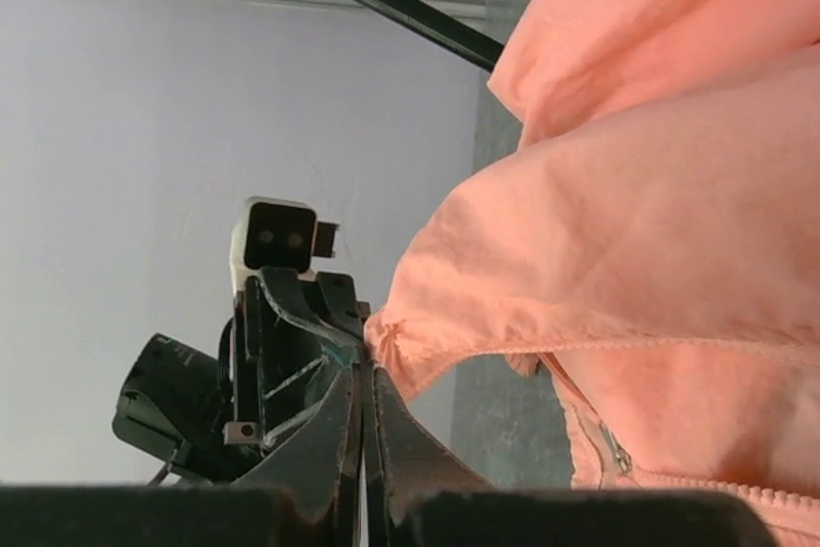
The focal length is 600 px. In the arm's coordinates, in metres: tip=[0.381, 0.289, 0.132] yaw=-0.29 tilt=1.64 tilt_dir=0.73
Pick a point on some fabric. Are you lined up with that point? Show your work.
Fabric: pixel (700, 251)
Going straight down, the gripper lands at: (798, 427)
Offset right in the image ~ 0.044 m, after correcting for the viewing angle (in raw pixels, the point is left of the landing spot)
Offset up in the image ~ -0.005 m, after correcting for the viewing angle (in raw pixels, the point is above the landing spot)
Image right, in the arm's axes = (cos(yaw), sin(yaw)) = (cos(-0.29), sin(-0.29)) = (0.958, -0.286)
Image up, in the arm's axes = (-sin(yaw), cos(yaw)) = (0.286, 0.958)
Move = offset right * image right + offset up * image up = 0.044 * (0.958, -0.286) + (-0.005) * (0.286, 0.958) = (0.041, -0.017) m
Goal = tip + move = (0.381, 0.289) + (0.041, -0.017) = (0.422, 0.272) m
Distance to move = sqrt(0.041**2 + (-0.017)**2) = 0.044 m
Lined up (within 0.02 m)? 0.044 >= 0.02, so no
